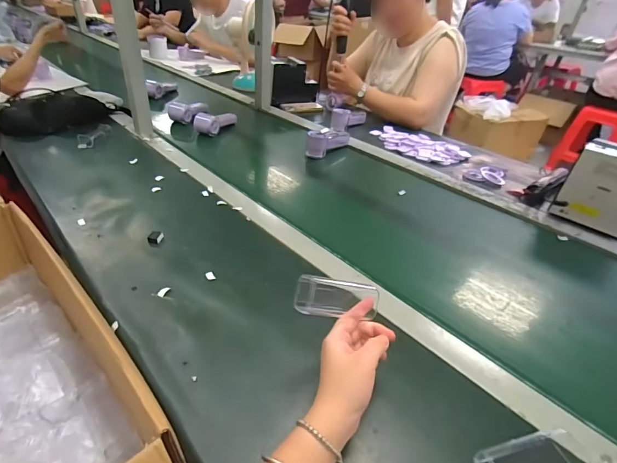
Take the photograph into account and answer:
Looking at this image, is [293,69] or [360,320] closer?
[360,320]

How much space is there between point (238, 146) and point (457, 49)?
781 mm

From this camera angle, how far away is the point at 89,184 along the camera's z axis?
2.615 ft

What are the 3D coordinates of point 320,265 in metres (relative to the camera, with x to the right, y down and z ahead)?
(0.018, 0.058, 0.618)

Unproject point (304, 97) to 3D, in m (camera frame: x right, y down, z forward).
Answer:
(-0.022, -0.504, 1.366)

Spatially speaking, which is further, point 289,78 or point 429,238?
point 289,78

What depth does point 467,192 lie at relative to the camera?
870 millimetres

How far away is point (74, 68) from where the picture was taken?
7.283 ft

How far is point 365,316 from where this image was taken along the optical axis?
1.417 ft

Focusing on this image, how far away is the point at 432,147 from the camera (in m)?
1.061

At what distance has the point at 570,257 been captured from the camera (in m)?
0.716

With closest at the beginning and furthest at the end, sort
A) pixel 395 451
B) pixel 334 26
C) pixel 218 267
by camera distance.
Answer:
pixel 395 451
pixel 218 267
pixel 334 26

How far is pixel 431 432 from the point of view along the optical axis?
0.411 m

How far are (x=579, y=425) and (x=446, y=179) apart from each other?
587 mm

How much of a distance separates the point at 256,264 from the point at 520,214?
1.901ft

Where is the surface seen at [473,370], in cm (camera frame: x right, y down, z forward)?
(20.6, 17.6, 48.2)

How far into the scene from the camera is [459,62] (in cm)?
126.1

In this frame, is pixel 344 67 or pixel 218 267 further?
pixel 344 67

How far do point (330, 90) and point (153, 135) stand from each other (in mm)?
642

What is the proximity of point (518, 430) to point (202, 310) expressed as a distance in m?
0.409

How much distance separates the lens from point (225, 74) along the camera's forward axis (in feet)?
5.566

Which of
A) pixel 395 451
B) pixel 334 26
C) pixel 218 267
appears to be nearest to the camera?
pixel 395 451

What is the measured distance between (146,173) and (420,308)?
66.9 cm
